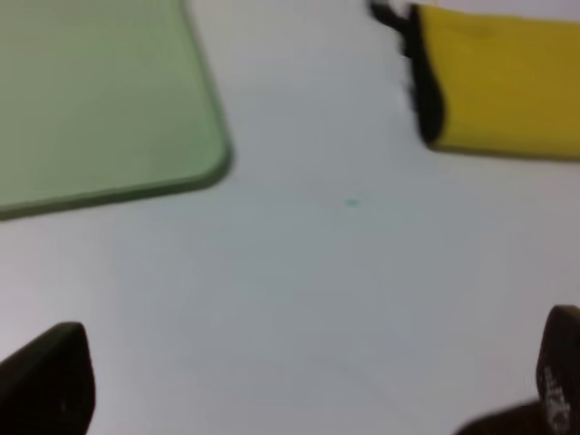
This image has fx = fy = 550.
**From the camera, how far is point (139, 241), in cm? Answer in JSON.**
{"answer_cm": 36.8}

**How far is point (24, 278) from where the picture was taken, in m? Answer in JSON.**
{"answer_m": 0.348}

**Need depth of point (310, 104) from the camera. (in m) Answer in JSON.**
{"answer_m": 0.439}

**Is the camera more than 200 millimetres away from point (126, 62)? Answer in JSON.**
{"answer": true}

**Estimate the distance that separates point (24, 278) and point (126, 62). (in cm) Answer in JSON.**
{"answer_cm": 18.4}

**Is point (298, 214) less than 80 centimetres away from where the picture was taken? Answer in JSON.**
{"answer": true}

